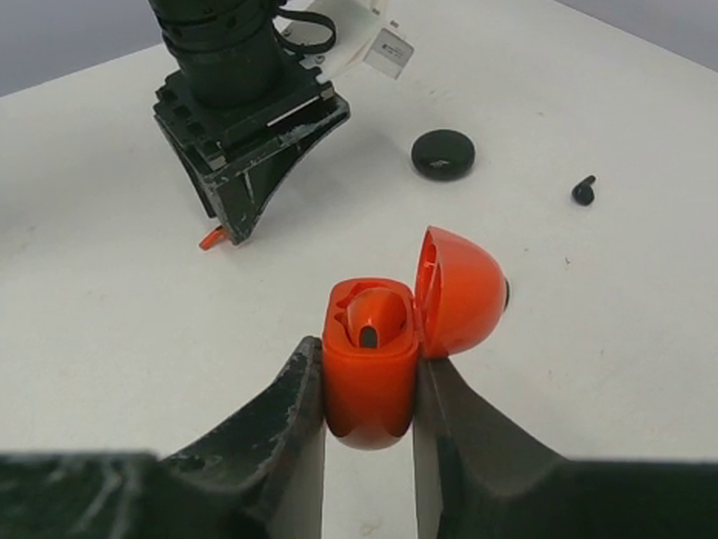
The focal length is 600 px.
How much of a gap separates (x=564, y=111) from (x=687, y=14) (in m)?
0.188

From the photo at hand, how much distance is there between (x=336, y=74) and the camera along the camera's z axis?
0.363 m

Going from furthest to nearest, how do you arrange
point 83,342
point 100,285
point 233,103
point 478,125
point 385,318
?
point 478,125, point 100,285, point 83,342, point 233,103, point 385,318

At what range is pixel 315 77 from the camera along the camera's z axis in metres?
0.353

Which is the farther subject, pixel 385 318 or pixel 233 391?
pixel 233 391

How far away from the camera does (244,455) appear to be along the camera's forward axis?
7.8 centimetres

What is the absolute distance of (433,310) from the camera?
0.119 meters

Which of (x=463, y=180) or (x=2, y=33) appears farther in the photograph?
(x=2, y=33)

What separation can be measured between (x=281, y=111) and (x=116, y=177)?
0.209 metres

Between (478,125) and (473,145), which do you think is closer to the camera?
(473,145)

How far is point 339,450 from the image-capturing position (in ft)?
1.029

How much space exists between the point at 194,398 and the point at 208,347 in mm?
36

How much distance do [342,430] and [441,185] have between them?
352 mm

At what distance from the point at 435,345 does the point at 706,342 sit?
29.4cm

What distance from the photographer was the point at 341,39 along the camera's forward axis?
0.365 m

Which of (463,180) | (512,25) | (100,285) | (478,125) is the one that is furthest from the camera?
(512,25)

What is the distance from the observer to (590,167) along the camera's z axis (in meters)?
0.461

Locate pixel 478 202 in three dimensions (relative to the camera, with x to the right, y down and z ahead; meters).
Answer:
(0.088, -0.049, 0.441)

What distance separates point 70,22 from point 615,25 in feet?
1.962

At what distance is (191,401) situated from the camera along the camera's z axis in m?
0.340

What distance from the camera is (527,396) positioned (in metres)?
0.327

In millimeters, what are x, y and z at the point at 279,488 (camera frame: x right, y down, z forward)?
(-9, 25, 69)

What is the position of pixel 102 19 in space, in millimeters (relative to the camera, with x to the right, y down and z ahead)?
(-289, -282, 686)
